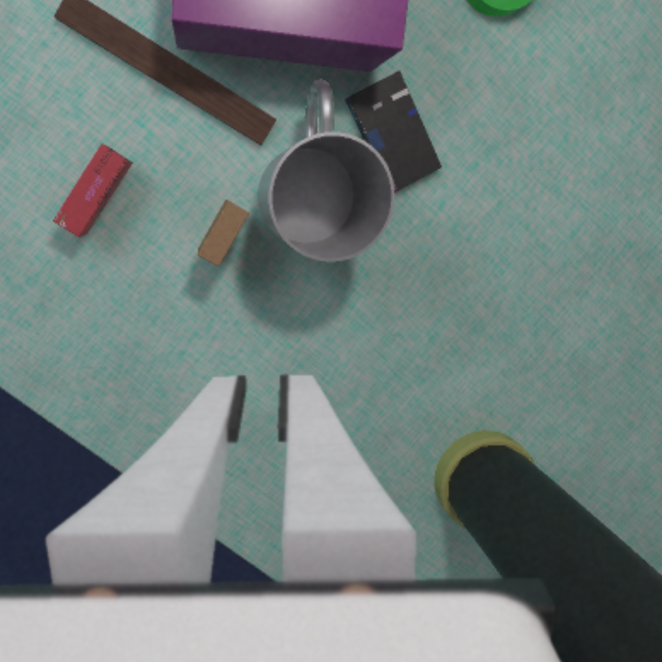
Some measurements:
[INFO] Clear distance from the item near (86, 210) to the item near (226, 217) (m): 0.08 m
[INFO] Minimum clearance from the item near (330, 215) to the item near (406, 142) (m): 0.02 m
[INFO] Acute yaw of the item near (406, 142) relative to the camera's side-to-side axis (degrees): 64 deg
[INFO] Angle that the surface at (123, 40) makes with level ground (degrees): 0 deg
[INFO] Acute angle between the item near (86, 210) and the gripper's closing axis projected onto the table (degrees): 54 deg
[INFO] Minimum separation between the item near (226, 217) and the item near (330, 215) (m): 0.01 m
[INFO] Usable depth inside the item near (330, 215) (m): 0.10 m
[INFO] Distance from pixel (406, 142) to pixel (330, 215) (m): 0.08 m
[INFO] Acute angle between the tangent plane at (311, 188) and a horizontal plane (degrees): 0 deg
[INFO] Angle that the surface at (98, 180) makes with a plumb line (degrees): 90 deg
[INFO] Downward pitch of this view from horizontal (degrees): 73 deg
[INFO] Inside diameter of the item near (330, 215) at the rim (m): 0.08 m
